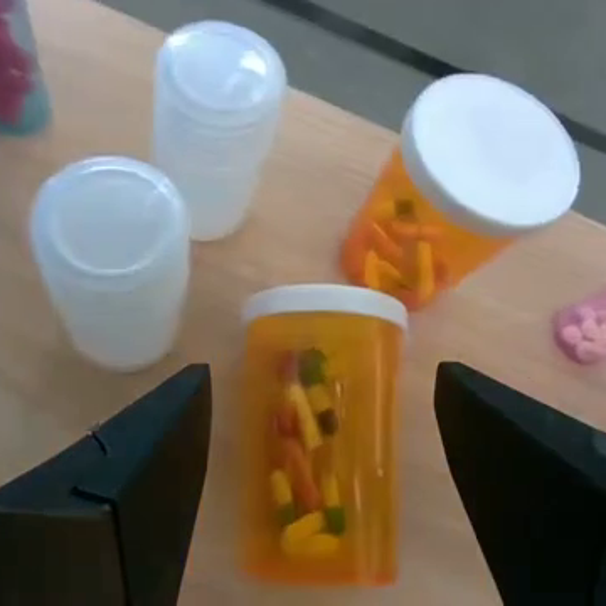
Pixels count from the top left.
the orange bottle at (x=477, y=184) breadth (inches)	1.5
the orange bottle at (x=477, y=184) distance to camera (inches)	4.9
the orange bottle at (x=477, y=184) measured length (inches)	2.8
